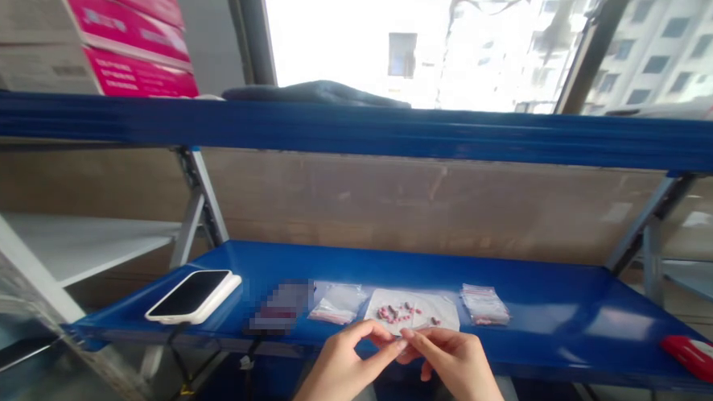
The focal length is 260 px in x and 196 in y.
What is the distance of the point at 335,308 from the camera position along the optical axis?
445mm

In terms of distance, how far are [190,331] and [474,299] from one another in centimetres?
51.2

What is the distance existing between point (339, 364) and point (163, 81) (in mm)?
438

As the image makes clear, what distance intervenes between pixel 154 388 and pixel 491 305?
0.812 meters

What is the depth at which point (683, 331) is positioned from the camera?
37.9 centimetres

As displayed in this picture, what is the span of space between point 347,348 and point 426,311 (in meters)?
0.265

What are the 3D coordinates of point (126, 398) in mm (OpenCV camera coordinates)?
(-507, 586, 551)

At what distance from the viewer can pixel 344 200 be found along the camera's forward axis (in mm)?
1307

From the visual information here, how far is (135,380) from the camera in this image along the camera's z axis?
1.781 feet

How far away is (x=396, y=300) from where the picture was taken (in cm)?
47.2

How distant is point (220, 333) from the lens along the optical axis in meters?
0.458

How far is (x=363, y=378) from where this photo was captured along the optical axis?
20.9 centimetres

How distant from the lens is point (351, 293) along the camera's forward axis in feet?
1.594

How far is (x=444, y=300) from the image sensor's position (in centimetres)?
46.5

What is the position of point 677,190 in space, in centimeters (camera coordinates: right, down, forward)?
(75.0, -3.3, 51.7)

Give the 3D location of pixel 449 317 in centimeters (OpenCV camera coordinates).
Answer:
(17.2, 28.8, 41.4)
